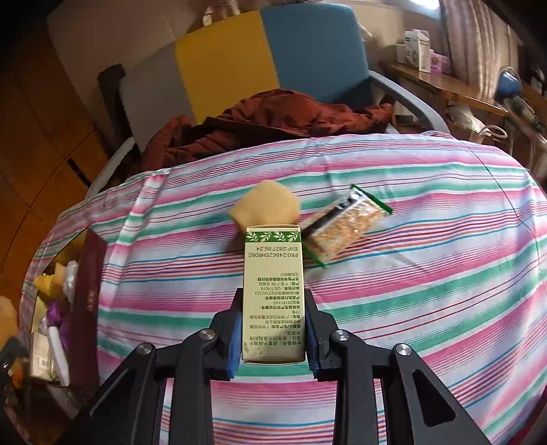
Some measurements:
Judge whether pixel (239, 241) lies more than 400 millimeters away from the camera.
No.
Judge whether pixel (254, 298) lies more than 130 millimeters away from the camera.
No.
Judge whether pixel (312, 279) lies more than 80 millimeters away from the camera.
Yes.
